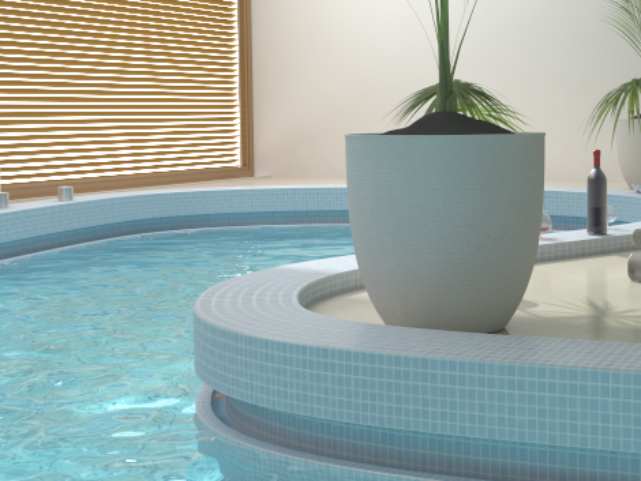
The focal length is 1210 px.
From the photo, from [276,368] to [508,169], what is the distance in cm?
94

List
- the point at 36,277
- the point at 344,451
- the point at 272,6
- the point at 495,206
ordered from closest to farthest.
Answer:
the point at 344,451, the point at 495,206, the point at 36,277, the point at 272,6

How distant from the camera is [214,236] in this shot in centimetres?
984

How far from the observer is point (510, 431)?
3.08 m

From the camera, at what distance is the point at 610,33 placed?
1190 centimetres

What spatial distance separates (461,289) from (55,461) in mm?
1292

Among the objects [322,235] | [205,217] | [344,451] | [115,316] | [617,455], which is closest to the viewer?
[617,455]

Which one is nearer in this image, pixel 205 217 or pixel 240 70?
pixel 205 217

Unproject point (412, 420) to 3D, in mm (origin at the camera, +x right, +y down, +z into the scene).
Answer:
(244, 474, 3204)

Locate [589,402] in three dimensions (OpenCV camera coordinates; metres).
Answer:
(0.67, 0.40, 2.98)

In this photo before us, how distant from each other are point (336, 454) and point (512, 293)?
79cm

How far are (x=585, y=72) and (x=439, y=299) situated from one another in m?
8.83

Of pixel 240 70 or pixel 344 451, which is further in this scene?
pixel 240 70

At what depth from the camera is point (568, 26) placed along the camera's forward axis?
12097 millimetres

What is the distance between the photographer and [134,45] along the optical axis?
12441 mm

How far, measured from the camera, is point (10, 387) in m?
4.47

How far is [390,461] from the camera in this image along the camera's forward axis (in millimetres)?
3366

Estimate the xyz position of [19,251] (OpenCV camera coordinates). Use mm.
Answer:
(-2117, 72, 8723)

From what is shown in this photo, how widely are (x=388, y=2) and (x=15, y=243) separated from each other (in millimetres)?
5838

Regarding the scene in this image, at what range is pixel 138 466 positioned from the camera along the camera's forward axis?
11.2 feet

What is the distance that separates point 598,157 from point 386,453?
10.4ft

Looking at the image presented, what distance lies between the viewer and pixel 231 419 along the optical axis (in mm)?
3926

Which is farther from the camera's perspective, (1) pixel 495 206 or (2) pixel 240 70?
(2) pixel 240 70
